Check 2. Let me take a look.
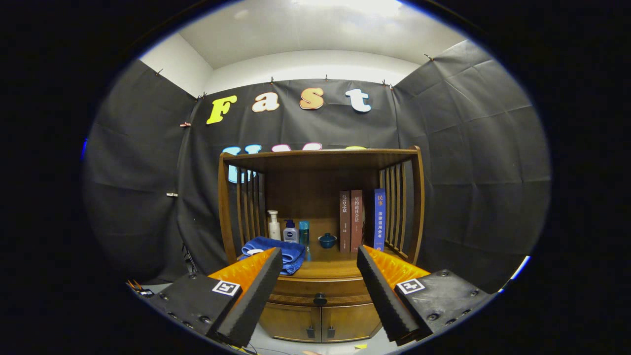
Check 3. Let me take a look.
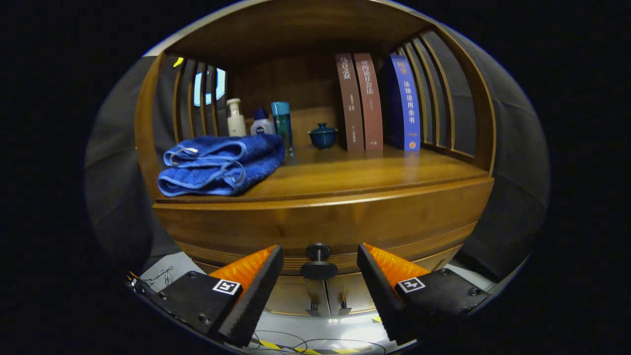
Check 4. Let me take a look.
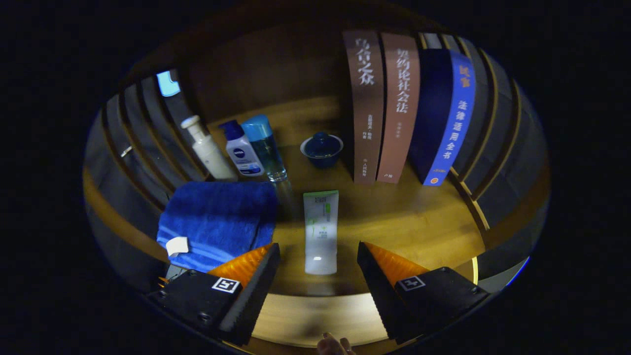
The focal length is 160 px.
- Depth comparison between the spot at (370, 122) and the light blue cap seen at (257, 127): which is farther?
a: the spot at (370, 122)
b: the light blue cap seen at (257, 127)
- b
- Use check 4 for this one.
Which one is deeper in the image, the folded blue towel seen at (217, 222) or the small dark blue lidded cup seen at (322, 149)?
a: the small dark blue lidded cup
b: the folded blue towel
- a
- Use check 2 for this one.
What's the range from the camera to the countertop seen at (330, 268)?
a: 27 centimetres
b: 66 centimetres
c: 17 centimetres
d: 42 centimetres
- d
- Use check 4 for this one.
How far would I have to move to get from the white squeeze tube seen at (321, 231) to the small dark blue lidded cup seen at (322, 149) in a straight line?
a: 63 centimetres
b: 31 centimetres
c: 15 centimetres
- c
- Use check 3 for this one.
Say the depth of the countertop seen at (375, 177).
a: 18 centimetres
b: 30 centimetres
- a
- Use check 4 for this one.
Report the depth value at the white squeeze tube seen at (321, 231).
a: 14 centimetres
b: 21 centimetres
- b
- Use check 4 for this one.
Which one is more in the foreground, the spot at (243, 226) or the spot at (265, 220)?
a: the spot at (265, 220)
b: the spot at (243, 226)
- b
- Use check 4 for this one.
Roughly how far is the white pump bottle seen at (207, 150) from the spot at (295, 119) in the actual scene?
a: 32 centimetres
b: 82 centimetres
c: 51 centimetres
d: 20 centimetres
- d
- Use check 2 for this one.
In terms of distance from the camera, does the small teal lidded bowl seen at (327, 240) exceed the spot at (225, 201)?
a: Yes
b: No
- a
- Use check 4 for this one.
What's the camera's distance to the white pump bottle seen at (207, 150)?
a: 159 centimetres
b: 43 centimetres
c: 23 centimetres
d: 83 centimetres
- c
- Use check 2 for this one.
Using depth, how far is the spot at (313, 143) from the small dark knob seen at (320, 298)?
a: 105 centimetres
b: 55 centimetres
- a
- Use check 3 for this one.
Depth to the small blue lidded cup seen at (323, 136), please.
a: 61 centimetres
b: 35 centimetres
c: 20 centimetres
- b
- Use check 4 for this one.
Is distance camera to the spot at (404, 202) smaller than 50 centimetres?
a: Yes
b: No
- a
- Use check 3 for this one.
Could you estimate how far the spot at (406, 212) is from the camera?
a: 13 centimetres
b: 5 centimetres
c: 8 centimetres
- a
